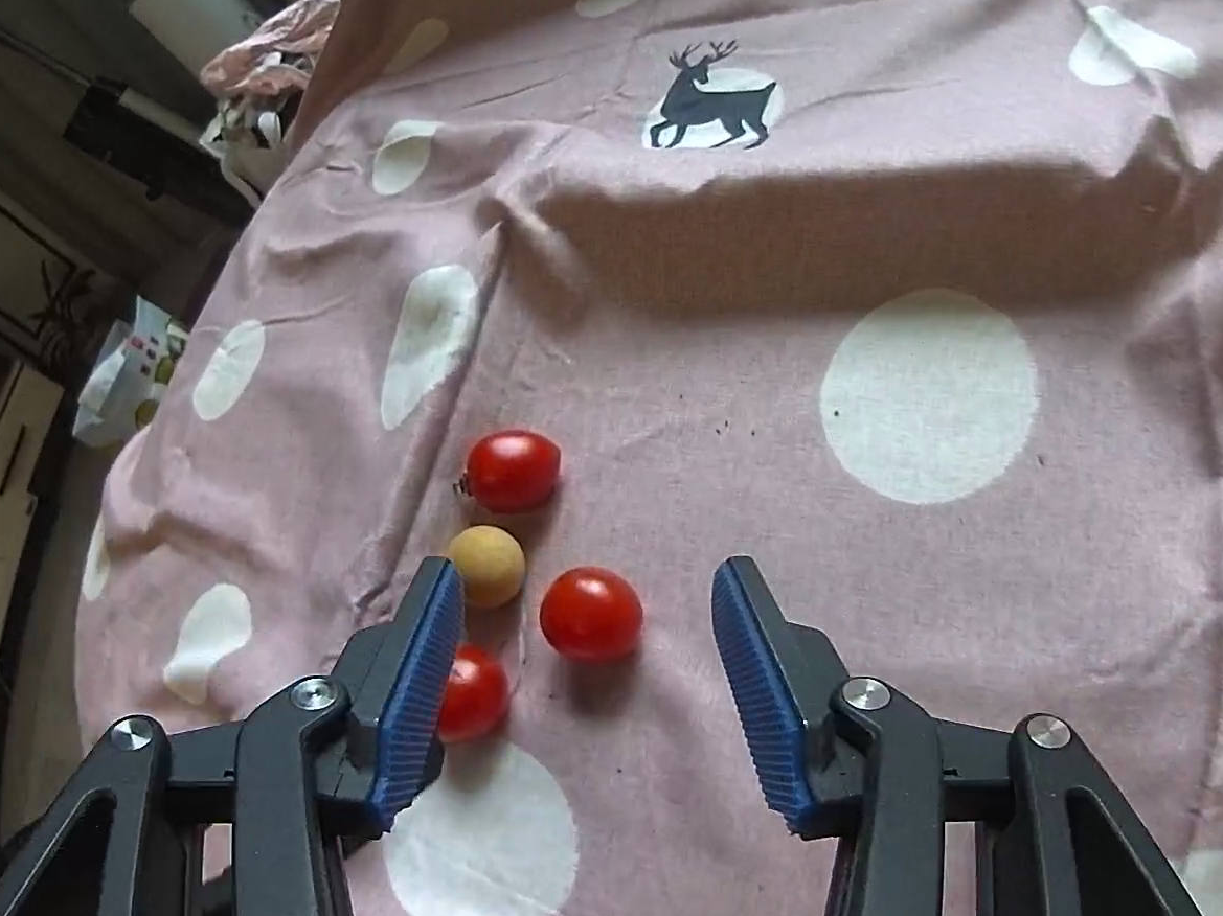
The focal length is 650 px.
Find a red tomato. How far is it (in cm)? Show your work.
Position in the image: (592, 611)
Edges: (540, 614), (642, 614)
Size in pixels = 642 - 540 = 102 px
Physical size ≈ 2.8 cm
Depth = focal length · physical size / size in pixels = 650 · 2.8 / 102 = 17.8 cm
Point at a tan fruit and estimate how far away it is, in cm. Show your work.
Position in the image: (488, 558)
Edges: (472, 527), (505, 602)
Size in pixels = √((505 - 472)² + (602 - 527)²) = 82 px
Physical size ≈ 2.6 cm
Depth = focal length · physical size / size in pixels = 650 · 2.6 / 82 = 20.6 cm
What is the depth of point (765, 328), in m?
0.209
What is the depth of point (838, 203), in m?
0.188
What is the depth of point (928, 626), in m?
0.142
